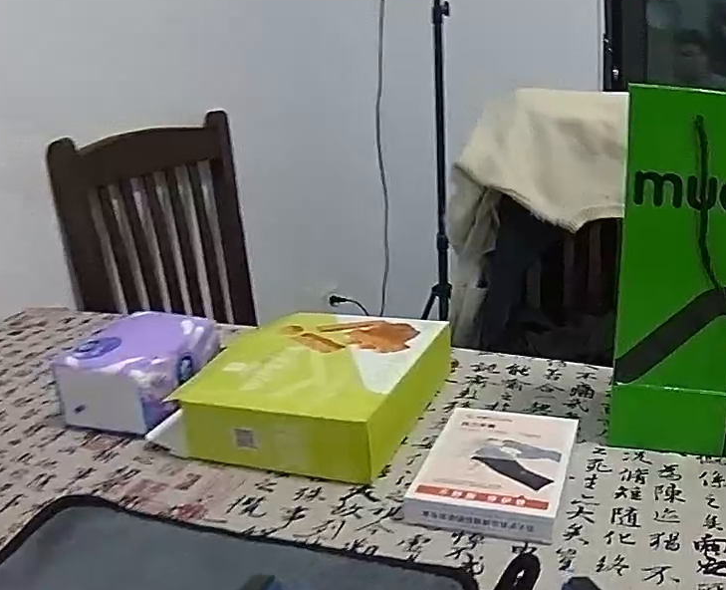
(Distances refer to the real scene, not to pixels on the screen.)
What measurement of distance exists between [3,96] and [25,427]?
546mm

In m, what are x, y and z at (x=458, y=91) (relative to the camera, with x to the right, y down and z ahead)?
(0.239, -0.536, 1.874)

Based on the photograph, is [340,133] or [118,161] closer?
[118,161]

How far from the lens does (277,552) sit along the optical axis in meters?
0.413

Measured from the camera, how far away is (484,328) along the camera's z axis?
144.7cm

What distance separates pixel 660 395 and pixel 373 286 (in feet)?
4.688

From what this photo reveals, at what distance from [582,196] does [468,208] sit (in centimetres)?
21.2

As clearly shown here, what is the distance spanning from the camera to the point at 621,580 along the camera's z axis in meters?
0.377

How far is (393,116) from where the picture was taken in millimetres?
1820

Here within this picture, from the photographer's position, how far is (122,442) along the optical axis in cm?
58.5

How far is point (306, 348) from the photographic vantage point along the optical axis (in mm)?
607

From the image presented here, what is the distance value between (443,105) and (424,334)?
4.131 feet

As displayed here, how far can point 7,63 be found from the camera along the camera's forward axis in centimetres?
93.3

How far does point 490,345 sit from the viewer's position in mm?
1451

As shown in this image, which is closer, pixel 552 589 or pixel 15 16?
pixel 552 589

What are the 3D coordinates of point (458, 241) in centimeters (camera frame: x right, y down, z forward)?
(18.2, -10.4, 141.7)

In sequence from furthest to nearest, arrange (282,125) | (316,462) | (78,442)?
(282,125), (78,442), (316,462)

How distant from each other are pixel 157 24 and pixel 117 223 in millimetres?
371

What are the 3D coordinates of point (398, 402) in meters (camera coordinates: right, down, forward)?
(0.026, 0.078, 0.540)

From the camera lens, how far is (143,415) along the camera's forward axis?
57.9cm

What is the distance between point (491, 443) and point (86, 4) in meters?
0.949

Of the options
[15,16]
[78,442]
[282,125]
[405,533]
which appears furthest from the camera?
[282,125]

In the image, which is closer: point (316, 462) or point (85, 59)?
point (316, 462)
